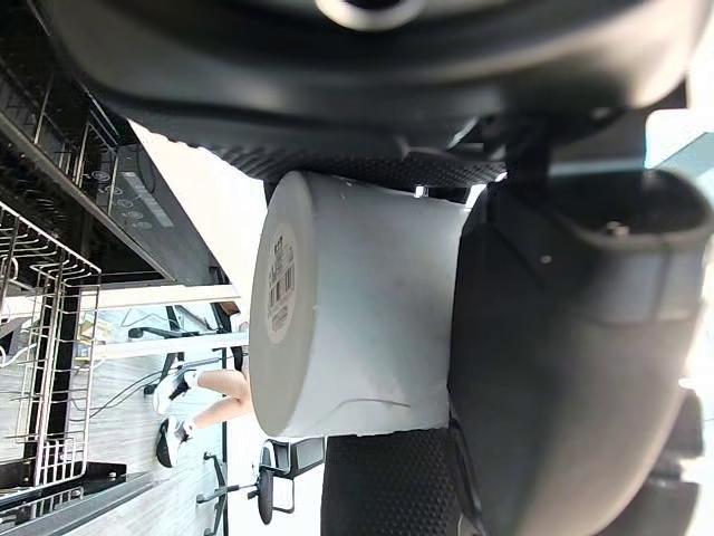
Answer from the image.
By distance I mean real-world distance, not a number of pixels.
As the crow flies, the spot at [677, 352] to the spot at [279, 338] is 7 cm.
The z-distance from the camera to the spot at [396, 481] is 7 cm.
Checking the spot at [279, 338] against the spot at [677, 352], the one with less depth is the spot at [677, 352].
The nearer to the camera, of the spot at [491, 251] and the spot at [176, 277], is the spot at [491, 251].
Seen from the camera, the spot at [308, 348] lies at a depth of 6 cm.
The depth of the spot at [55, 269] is 51 cm.
